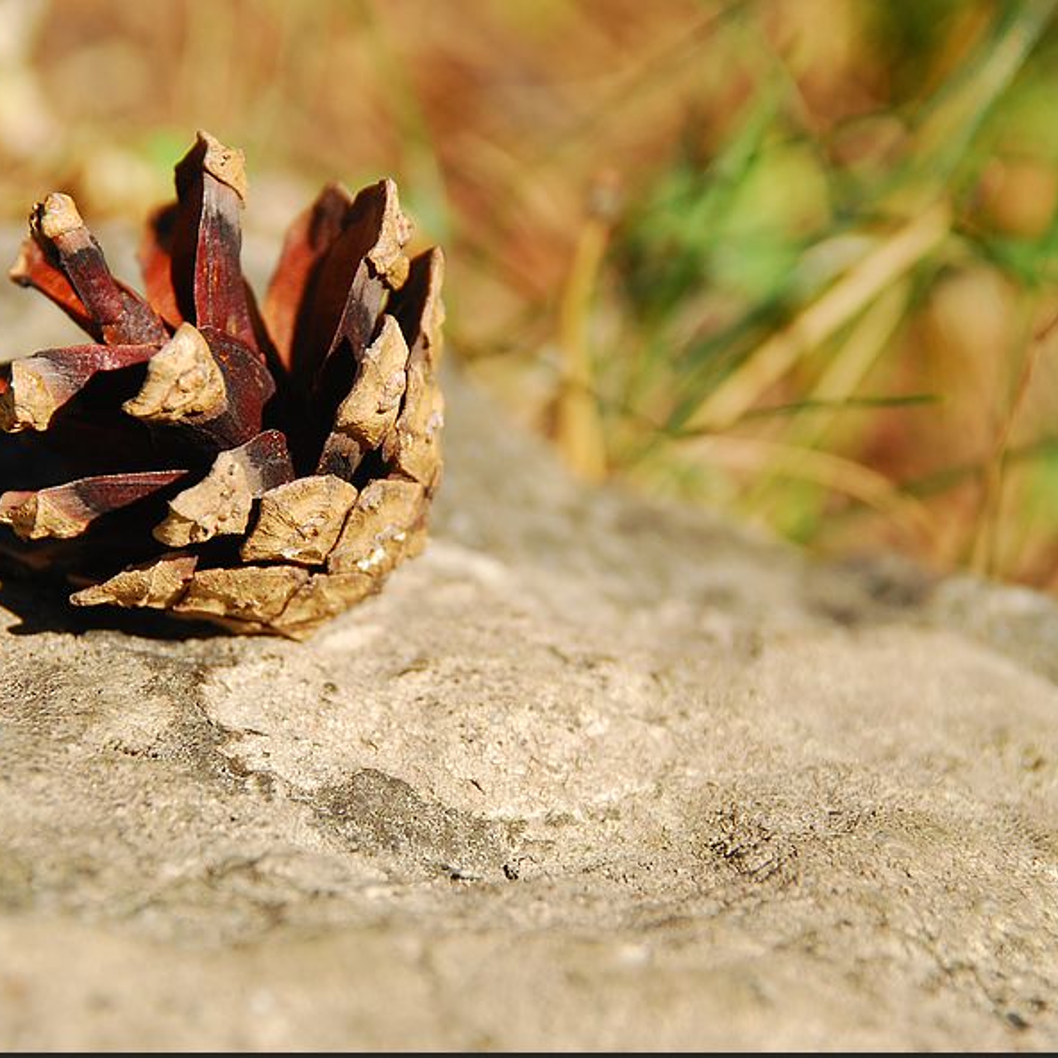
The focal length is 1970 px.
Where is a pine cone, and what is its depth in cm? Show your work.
Position in the image: (229, 406)
Edges: (65, 574), (408, 220)
Span in pixels = sqrt((408 - 65)^2 + (574 - 220)^2) = 493 px
Actual span: about 4.2 cm
Distance = focal length * actual span / span in pixels = 1970 * 4.2 / 493 = 16.8 cm
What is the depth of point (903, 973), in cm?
15.6
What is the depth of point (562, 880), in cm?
16.2
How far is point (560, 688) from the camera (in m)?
0.178
